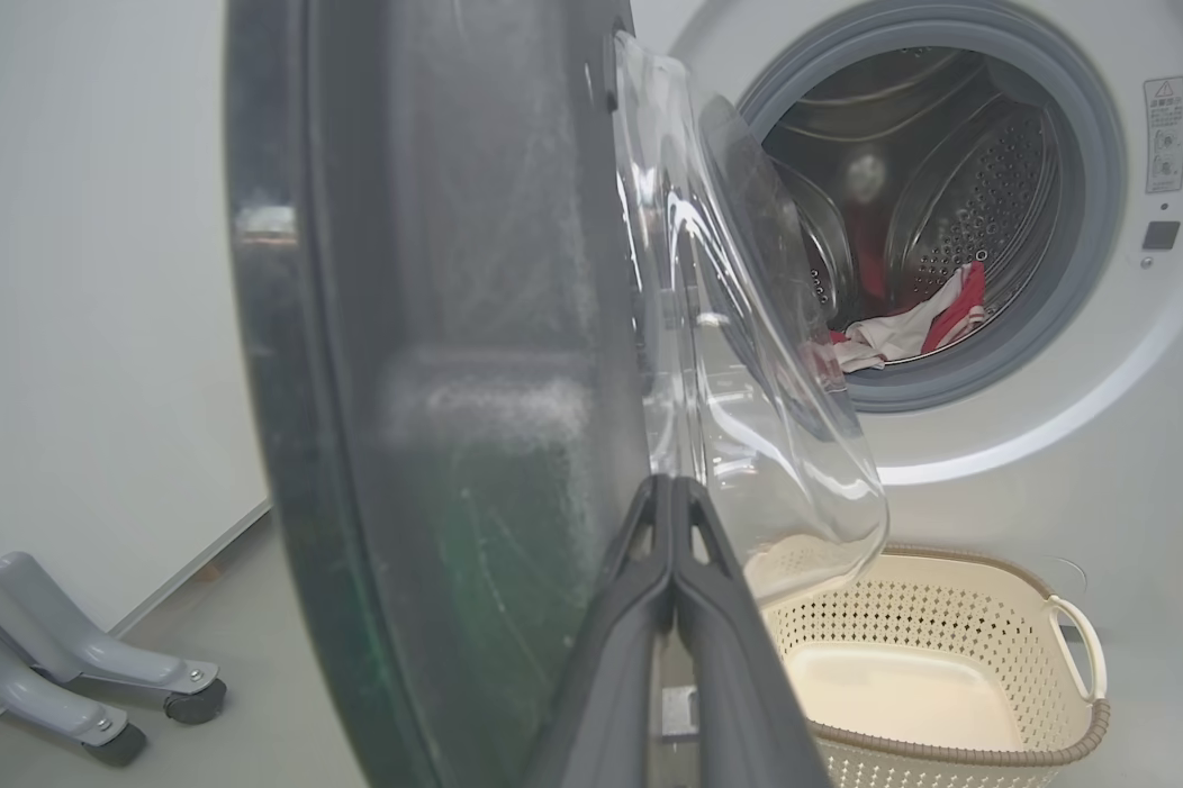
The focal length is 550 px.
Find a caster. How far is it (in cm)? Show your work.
Location: (190, 709)
Endpoints: (167, 715), (224, 696)
Size in pixels = √((224 - 167)² + (715 - 696)²) = 60 px
Real size ≈ 6.4 cm
Depth = focal length × real size / size in pixels = 550 × 6.4 / 60 = 58.7 cm
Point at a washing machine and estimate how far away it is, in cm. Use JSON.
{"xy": [1080, 142], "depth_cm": 37.3}
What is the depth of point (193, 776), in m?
0.555
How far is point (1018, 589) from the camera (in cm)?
52.3
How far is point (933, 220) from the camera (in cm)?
70.7
